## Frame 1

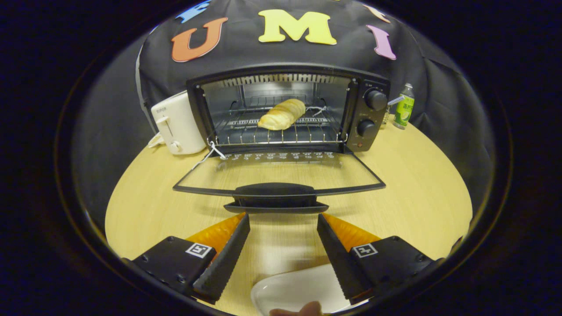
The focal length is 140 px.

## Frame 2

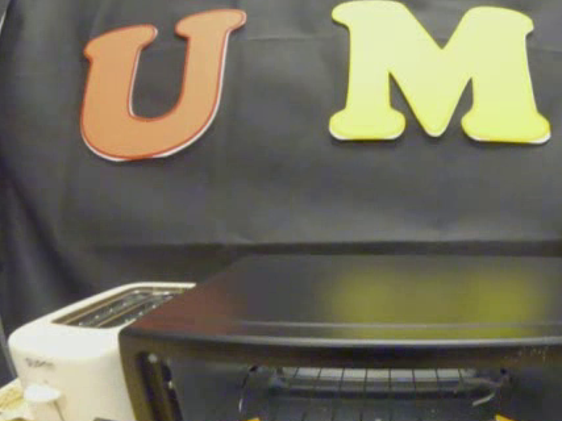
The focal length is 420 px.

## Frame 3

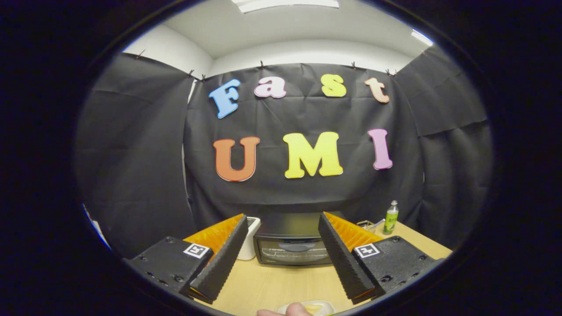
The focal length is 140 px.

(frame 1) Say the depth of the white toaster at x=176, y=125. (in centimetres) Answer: about 21.9 centimetres
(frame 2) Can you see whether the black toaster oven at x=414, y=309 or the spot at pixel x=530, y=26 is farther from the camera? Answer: the spot at pixel x=530, y=26
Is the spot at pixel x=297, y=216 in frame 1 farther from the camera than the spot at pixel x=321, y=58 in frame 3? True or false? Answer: false
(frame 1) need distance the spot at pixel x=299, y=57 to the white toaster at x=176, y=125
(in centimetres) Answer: about 53.6 centimetres
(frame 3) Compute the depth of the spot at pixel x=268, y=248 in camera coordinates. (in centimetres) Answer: about 36.2 centimetres
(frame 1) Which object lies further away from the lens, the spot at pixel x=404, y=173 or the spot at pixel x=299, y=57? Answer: the spot at pixel x=299, y=57
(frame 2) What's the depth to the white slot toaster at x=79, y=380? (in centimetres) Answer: about 23.8 centimetres
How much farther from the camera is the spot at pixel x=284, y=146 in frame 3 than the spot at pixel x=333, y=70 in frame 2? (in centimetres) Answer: 21.1 centimetres
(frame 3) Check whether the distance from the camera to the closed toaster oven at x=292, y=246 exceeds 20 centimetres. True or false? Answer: true
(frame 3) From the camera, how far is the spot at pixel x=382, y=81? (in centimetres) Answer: about 82.7 centimetres
